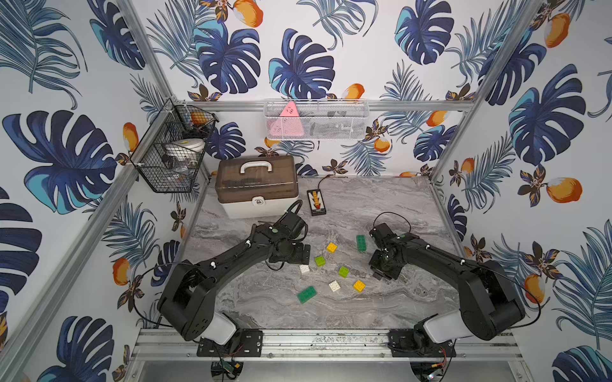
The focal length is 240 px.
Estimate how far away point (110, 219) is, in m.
0.616
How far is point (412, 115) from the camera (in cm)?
100.0
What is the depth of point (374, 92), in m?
0.932
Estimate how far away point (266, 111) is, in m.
0.944
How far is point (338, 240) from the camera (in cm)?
100.1
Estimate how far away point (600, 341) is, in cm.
53.5
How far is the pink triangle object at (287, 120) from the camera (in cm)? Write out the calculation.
Real span ≈ 12.7 cm
Edge pixels: (287, 103), (287, 137)
Apparent span = 137 − 103 = 34 px
Distance = focal length × real span ÷ apparent span = 240 × 12.7 ÷ 34 = 89.6 cm
